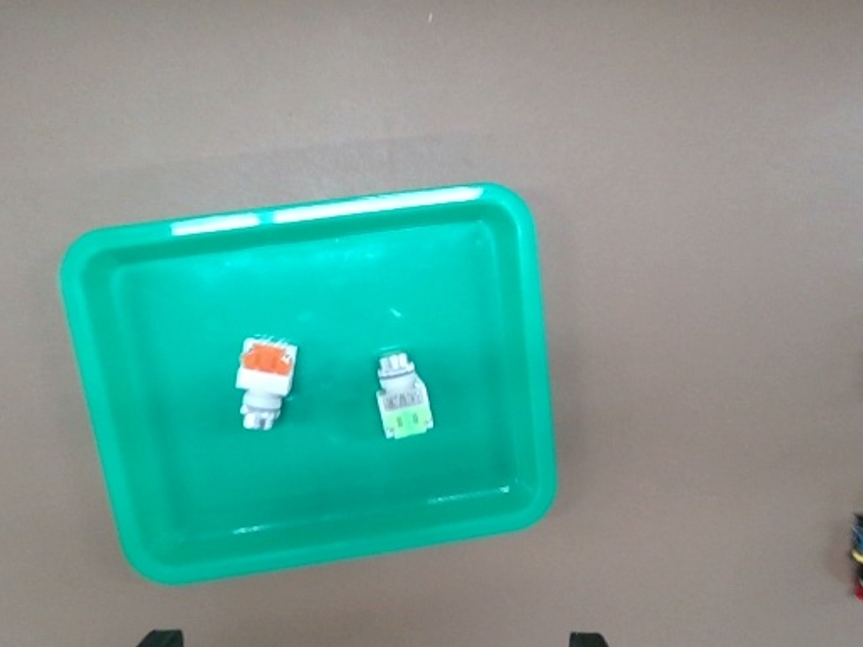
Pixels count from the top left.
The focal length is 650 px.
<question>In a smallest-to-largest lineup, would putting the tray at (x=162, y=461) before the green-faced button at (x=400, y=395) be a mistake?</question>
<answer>Yes</answer>
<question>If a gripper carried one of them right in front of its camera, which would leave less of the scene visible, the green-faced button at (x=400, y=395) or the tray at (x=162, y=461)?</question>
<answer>The tray</answer>
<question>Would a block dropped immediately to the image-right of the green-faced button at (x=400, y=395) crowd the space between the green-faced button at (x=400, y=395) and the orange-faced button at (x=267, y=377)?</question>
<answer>No</answer>
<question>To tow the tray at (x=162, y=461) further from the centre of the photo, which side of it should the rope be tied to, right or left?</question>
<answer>Left</answer>
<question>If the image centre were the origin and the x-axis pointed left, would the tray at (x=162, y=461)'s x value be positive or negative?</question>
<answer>Positive</answer>
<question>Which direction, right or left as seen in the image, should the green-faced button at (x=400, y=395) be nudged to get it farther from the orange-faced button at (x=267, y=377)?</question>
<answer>Right</answer>
